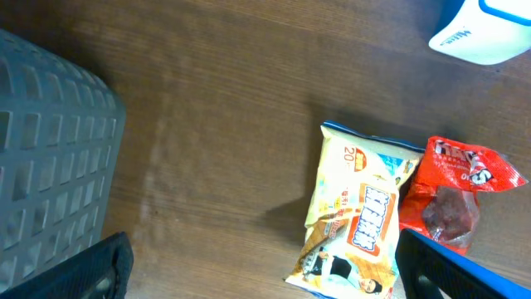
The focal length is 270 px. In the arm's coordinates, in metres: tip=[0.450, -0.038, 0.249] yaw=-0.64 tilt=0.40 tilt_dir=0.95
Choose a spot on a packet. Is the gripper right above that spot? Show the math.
Packet: at (345, 267)
Spot straight below the gripper: (267, 164)
Gap right in the image: about 0.092 m
Gap up in the image: about -0.114 m
Image right, in the arm's axes = (cos(yaw), sin(yaw)) = (cos(-0.64), sin(-0.64)) = (0.802, -0.597)
Image up, in the arm's axes = (-sin(yaw), cos(yaw)) = (0.597, 0.802)
Move = gap right * image right + gap up * image up = 0.092 * (0.802, -0.597) + (-0.114) * (0.597, 0.802) = (0.006, -0.146) m
New position = tip + move = (0.450, -0.038) + (0.006, -0.146) = (0.456, -0.184) m
Distance to move = sqrt(0.006^2 + (-0.146)^2) = 0.146 m
Lined up (within 0.02 m)? 0.146 >= 0.02, so no
